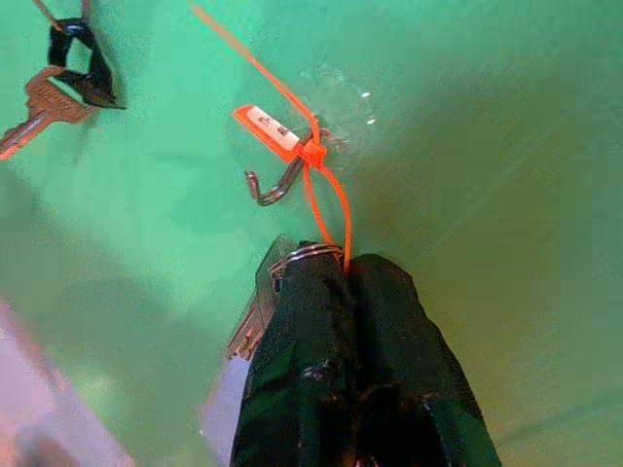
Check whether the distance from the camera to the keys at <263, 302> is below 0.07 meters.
no
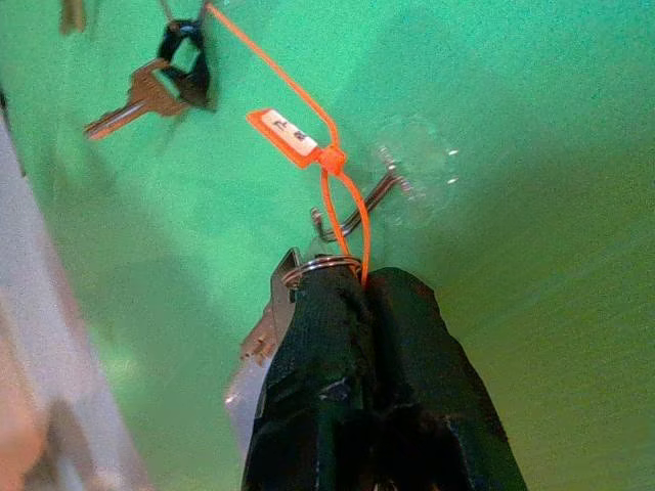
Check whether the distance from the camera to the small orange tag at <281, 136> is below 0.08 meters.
no
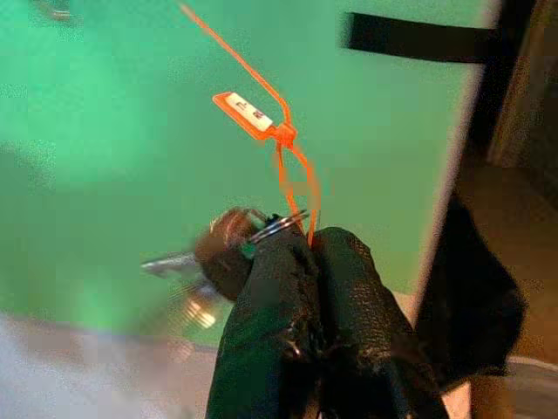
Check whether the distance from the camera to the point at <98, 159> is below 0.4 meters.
yes
